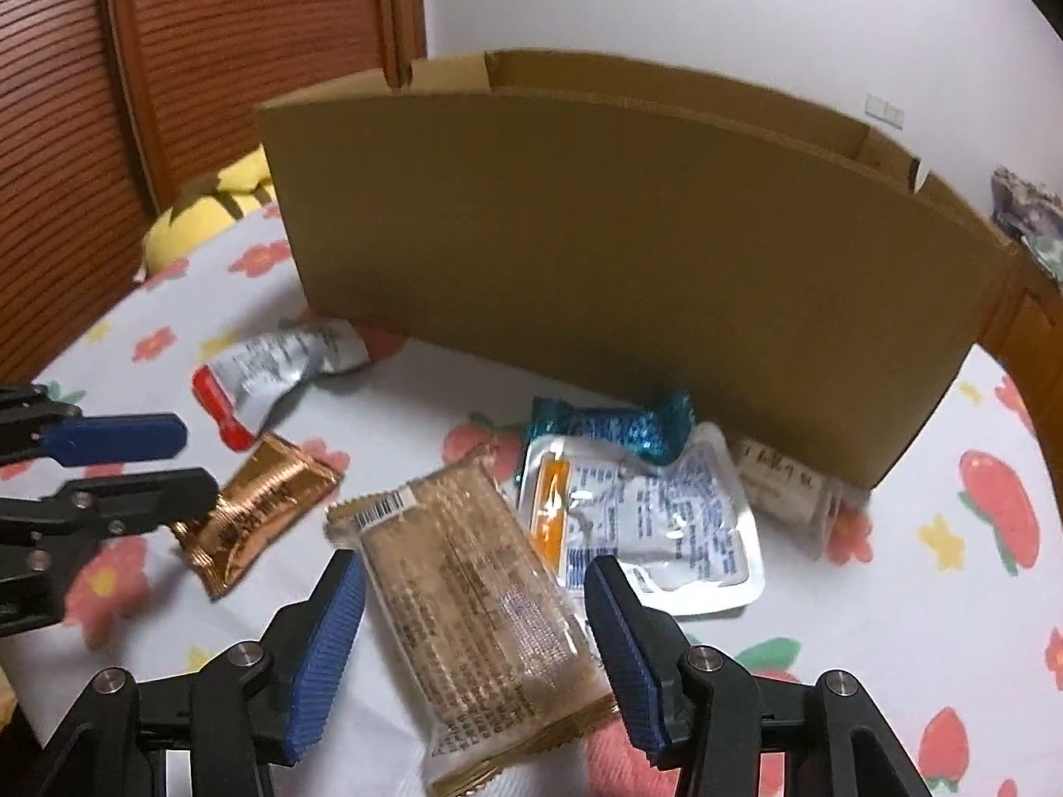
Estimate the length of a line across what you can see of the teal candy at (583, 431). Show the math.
Actual size ≈ 6.3 cm
Edges: (524, 433), (691, 428)
Size in pixels = √((691 - 524)² + (433 - 428)²) = 167 px
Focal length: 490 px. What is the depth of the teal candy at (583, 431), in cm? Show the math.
Depth = focal length × actual size / size in pixels = 490 × 6.3 / 167 = 18.5 cm
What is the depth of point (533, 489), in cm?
16.7
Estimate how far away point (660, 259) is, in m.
0.143
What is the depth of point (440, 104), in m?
0.136
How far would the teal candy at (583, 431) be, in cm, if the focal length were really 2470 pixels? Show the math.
Depth = focal length × actual size / size in pixels = 2470 × 6.3 / 167 = 93.2 cm
